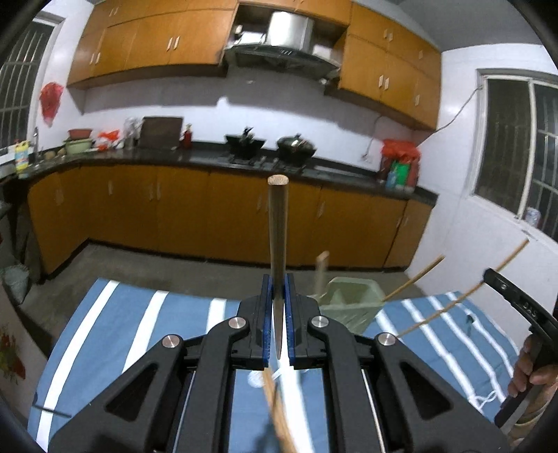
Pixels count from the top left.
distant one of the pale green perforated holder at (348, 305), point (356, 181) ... point (356, 181)
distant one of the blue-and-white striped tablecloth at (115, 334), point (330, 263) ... point (330, 263)
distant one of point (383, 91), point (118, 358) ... point (383, 91)
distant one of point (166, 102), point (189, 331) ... point (166, 102)
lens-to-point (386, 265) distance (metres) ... 1.87
